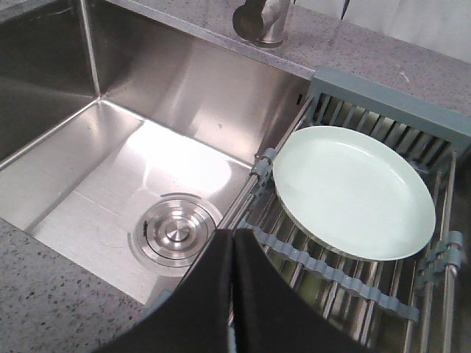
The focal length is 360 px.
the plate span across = 15 cm
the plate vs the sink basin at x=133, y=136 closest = the plate
